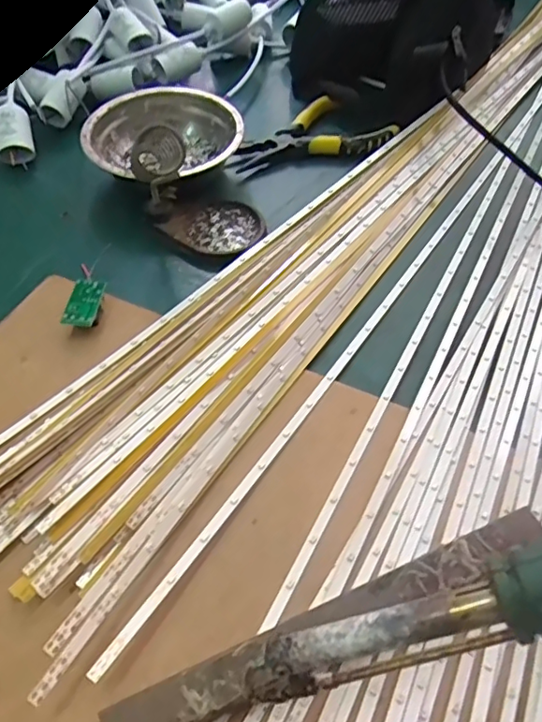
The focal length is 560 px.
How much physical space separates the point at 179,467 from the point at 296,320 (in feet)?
0.406

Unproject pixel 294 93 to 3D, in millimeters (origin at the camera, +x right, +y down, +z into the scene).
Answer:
(22, -257, 541)

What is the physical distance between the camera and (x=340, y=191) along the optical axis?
446 mm

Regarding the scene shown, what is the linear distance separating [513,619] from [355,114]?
0.455 m

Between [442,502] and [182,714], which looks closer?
[182,714]

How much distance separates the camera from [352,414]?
33.8 cm

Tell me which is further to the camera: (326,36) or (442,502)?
(326,36)

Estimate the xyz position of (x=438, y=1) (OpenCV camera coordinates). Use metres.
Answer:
(0.144, -0.310, 0.486)

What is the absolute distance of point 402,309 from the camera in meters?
0.389

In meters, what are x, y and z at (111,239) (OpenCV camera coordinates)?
(-0.119, -0.091, 0.422)

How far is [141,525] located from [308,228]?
0.796 feet

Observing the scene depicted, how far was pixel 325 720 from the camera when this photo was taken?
0.795ft

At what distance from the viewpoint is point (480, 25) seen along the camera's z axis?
51.3cm

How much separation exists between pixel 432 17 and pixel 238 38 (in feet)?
0.623

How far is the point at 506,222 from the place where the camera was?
0.432m

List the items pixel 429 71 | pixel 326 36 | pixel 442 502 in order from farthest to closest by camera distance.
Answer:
1. pixel 326 36
2. pixel 429 71
3. pixel 442 502

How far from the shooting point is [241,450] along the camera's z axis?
0.317m

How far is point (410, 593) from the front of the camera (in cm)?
25.9

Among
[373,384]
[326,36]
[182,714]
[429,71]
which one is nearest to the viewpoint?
[182,714]

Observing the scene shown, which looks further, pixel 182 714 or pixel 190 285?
pixel 190 285

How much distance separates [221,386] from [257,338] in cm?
4.3

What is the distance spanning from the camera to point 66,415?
0.322 meters

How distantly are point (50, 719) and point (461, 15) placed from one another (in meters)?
0.561
